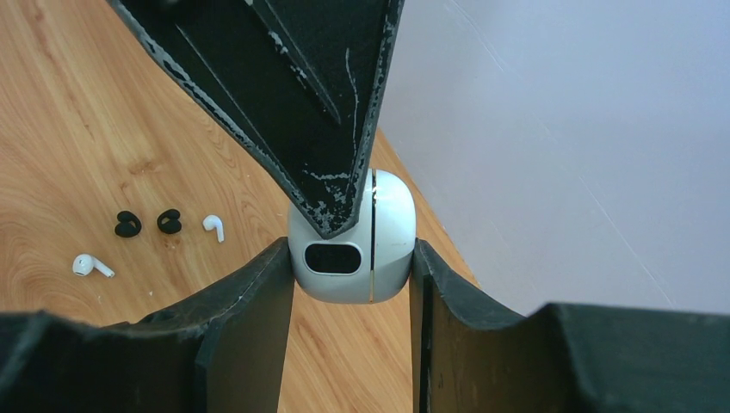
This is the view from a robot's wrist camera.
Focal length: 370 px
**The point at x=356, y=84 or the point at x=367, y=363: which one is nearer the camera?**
the point at x=356, y=84

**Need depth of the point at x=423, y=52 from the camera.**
about 60.9cm

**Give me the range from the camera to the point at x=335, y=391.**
about 40.4cm

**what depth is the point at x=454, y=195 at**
about 64.2cm

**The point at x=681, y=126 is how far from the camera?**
about 43.0cm

